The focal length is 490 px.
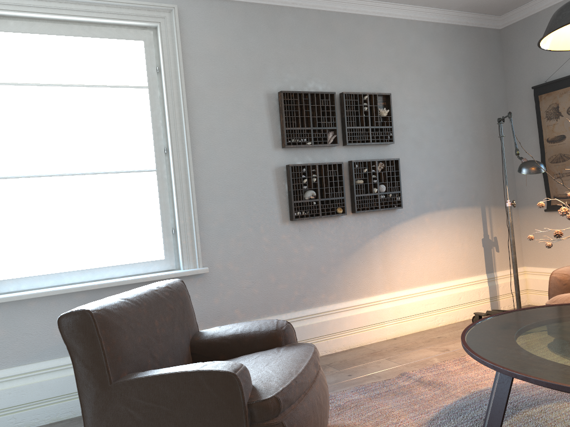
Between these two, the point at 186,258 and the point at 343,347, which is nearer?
the point at 186,258

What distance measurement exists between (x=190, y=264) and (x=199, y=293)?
21 centimetres

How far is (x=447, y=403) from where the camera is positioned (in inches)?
101

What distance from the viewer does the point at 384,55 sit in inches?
163

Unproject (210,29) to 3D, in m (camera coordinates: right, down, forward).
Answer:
(-0.53, -1.27, 3.47)

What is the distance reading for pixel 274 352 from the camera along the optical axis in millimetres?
2316

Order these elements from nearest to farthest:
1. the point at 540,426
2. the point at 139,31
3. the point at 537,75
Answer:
the point at 540,426 → the point at 139,31 → the point at 537,75

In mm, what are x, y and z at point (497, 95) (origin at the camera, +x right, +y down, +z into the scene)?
(2025, -1089, 4694)

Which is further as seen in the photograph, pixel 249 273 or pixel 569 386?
pixel 249 273

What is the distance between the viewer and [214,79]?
3.47 meters

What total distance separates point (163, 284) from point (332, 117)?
6.47 ft

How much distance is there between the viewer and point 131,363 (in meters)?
2.01

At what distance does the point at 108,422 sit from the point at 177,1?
269 cm

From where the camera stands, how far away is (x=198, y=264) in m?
3.31

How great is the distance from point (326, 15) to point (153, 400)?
315 centimetres

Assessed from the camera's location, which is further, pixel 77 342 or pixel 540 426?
pixel 540 426

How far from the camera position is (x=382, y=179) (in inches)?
157

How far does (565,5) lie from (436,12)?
2.70m

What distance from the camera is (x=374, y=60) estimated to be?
4.08m

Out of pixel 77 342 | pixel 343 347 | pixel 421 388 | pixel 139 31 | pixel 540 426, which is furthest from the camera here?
pixel 343 347

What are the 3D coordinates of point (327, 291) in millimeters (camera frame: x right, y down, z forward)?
(322, 623, 3779)

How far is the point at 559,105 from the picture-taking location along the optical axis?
167 inches

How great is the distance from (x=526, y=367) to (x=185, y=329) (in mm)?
1544
